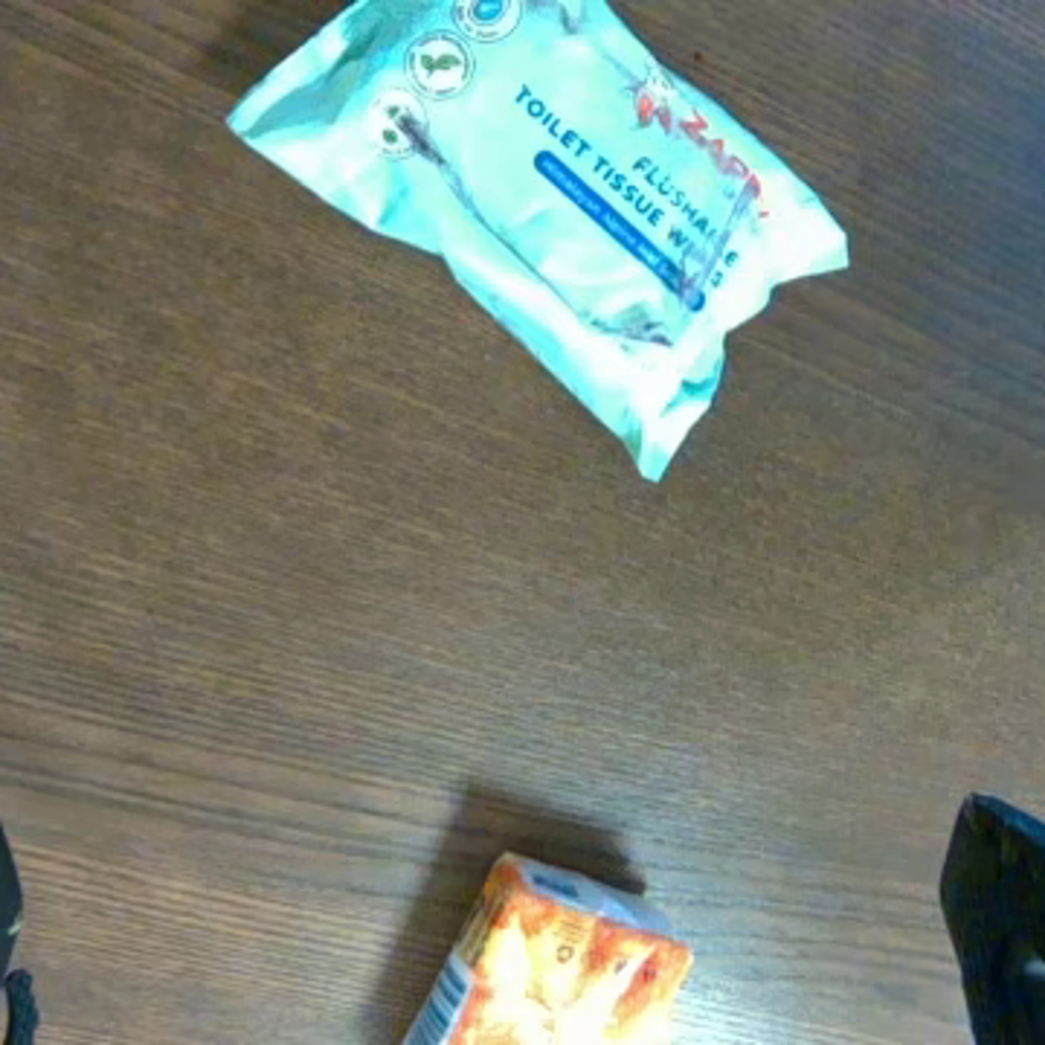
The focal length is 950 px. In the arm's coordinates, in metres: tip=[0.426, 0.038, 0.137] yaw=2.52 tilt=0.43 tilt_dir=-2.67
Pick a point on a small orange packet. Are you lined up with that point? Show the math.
Small orange packet: pixel (564, 970)
Going straight down, the gripper lands at: (366, 611)
Offset right in the image ≈ 0.046 m
Offset up in the image ≈ -0.089 m
Image right, in the arm's axes = (cos(yaw), sin(yaw)) = (cos(2.52), sin(2.52)) = (-0.813, 0.582)
Image up, in the arm's axes = (-sin(yaw), cos(yaw)) = (-0.582, -0.813)
Move = offset right × image right + offset up × image up = 0.046 × (-0.813, 0.582) + (-0.089) × (-0.582, -0.813) = (0.014, 0.099) m
Goal = tip + move = (0.426, 0.038) + (0.014, 0.099) = (0.440, 0.137) m
Length of the move = √(0.014² + 0.099²) = 0.100 m
Lined up (within 0.02 m)? 0.100 ≥ 0.02, so no
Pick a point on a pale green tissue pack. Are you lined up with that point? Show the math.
Pale green tissue pack: pixel (489, 126)
Going straight down, the gripper lands at: (366, 611)
Offset right in the image ≈ 0.022 m
Offset up in the image ≈ 0.108 m
Image right, in the arm's axes = (cos(yaw), sin(yaw)) = (cos(2.52), sin(2.52)) = (-0.813, 0.582)
Image up, in the arm's axes = (-sin(yaw), cos(yaw)) = (-0.582, -0.813)
Move = offset right × image right + offset up × image up = 0.022 × (-0.813, 0.582) + 0.108 × (-0.582, -0.813) = (-0.081, -0.075) m
Goal = tip + move = (0.426, 0.038) + (-0.081, -0.075) = (0.345, -0.037) m
Length of the move = √((-0.081)² + (-0.075)²) = 0.110 m
Lined up (within 0.02 m)? 0.110 ≥ 0.02, so no
